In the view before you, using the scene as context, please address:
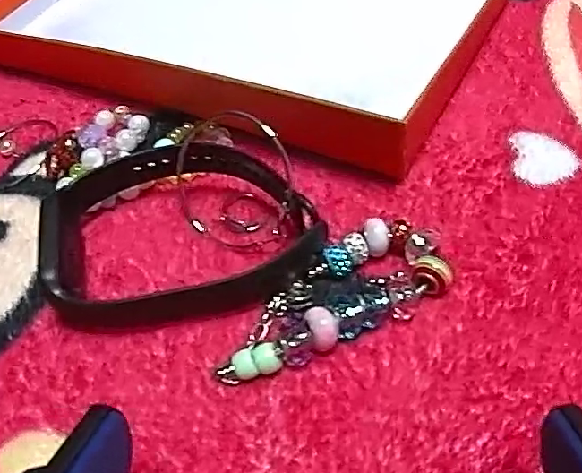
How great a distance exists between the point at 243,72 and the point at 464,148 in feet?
0.38

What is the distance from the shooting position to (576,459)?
0.290 ft

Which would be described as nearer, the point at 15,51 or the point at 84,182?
the point at 84,182

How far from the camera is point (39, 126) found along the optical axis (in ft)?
0.87

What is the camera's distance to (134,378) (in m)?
0.17

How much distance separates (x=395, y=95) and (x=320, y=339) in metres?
0.13

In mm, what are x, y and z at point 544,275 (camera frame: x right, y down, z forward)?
(86, 13, 171)

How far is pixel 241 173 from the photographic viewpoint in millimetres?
209

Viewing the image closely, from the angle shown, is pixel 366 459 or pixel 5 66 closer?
pixel 366 459

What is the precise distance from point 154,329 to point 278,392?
0.160 ft

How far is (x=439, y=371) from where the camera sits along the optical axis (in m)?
0.15

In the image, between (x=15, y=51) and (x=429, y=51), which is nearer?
(x=429, y=51)

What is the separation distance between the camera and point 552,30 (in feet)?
0.86

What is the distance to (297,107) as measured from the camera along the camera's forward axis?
0.20 m

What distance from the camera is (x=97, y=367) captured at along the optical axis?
0.562ft

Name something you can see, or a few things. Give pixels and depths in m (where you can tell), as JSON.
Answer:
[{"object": "orange tray", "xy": [199, 82], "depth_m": 0.222}, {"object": "black band", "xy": [163, 296]}, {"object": "colourful charm bracelet", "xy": [342, 287]}, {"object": "pearl bead bracelet", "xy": [114, 143]}]

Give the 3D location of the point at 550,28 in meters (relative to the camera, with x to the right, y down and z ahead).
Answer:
(0.141, -0.118, 0.265)

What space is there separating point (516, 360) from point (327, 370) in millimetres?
57
